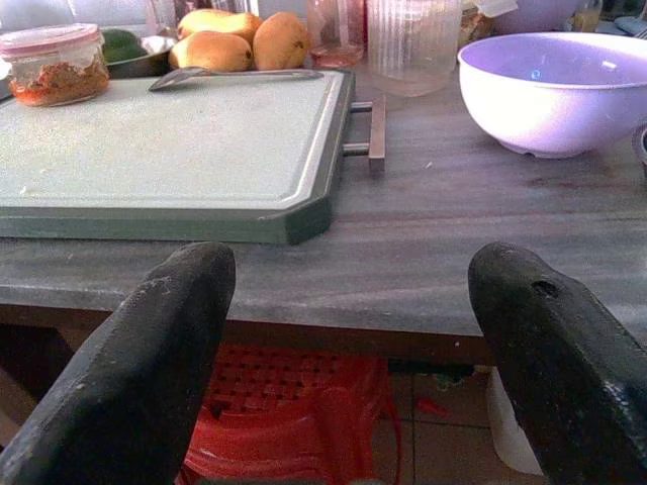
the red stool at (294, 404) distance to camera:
0.445 meters.
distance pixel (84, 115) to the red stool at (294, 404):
0.358 meters.
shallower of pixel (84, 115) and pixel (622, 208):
Pixel (622, 208).
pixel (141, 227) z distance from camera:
0.238 meters.
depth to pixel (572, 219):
0.235 meters.
